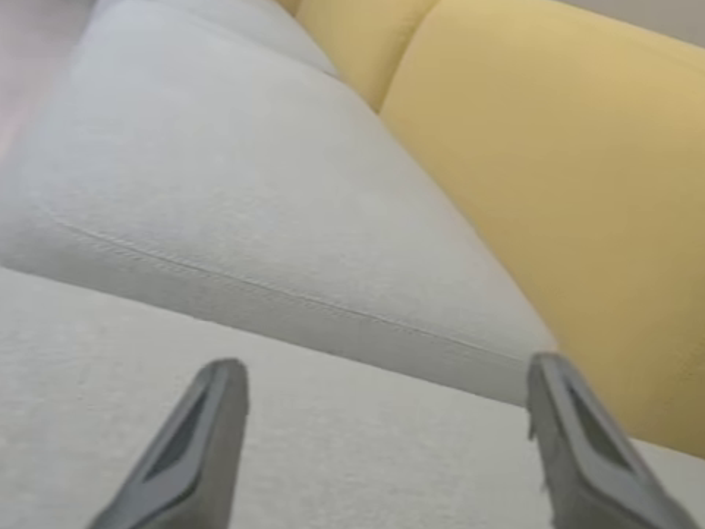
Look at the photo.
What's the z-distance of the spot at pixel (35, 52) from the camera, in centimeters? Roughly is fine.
Roughly 210 cm.

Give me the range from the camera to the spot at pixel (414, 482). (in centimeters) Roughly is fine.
It's 34 cm away.

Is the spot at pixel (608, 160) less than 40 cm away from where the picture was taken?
no

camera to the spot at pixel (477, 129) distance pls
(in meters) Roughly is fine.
The spot at pixel (477, 129) sits about 1.17 m away.

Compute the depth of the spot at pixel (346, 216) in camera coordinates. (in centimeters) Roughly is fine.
About 71 cm from the camera.

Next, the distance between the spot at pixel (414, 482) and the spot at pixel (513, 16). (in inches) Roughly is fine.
Straight line: 42 in.

